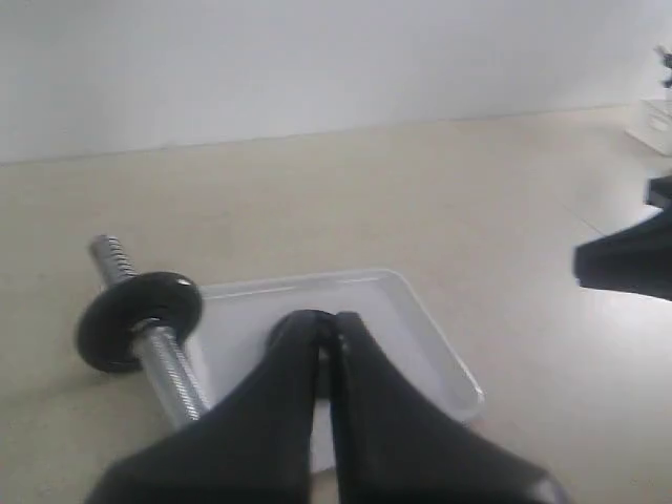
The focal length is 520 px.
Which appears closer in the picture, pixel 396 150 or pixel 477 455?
pixel 477 455

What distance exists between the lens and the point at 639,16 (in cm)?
109.2

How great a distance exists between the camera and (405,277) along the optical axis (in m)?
0.60

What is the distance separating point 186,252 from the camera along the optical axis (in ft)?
1.78

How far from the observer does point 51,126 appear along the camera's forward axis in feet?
1.90

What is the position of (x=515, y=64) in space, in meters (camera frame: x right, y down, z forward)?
(0.341, -0.309, 0.981)

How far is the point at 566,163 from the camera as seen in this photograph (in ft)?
3.28

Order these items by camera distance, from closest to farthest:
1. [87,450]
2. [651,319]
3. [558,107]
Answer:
[87,450]
[651,319]
[558,107]

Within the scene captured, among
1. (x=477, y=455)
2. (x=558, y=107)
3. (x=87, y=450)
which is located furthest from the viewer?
(x=558, y=107)

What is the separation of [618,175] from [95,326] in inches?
38.84

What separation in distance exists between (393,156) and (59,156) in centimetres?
47.5

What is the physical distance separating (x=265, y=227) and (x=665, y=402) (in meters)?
0.48

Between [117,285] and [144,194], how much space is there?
250mm

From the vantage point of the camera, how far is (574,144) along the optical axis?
1.09 m

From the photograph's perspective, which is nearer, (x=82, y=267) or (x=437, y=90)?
(x=82, y=267)

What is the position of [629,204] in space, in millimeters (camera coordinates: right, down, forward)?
(525, -43, 928)

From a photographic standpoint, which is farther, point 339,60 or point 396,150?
point 396,150

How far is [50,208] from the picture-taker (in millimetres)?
539

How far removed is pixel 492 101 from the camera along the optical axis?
3.373ft

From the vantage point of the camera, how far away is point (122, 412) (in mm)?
393

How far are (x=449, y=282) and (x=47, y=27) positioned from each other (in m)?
0.51

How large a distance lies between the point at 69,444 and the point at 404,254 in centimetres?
40.5

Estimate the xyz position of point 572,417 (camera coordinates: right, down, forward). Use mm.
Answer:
(231, 183, 506)
